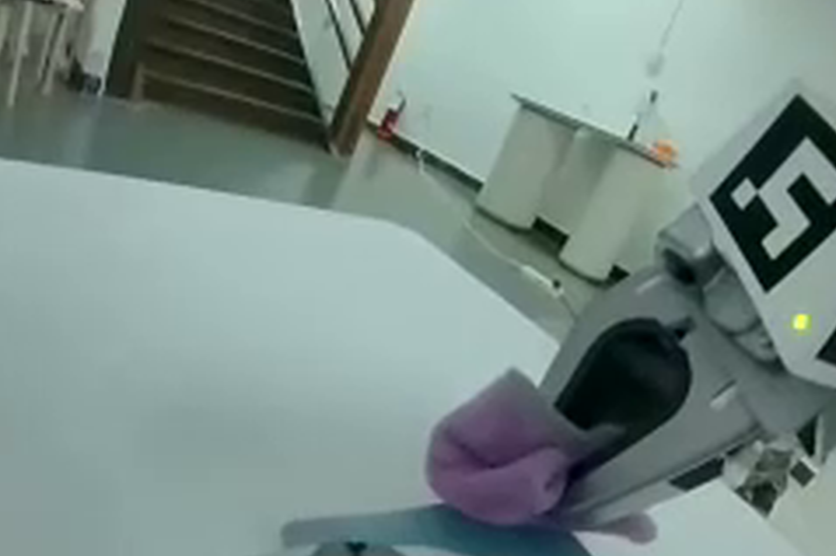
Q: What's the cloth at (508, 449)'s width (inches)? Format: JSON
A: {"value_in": 2.4}
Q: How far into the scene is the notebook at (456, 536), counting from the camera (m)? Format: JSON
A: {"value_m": 0.218}
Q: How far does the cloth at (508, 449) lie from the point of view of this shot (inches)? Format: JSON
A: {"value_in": 8.4}
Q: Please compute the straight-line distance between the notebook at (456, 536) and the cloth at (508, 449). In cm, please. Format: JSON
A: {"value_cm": 4.6}
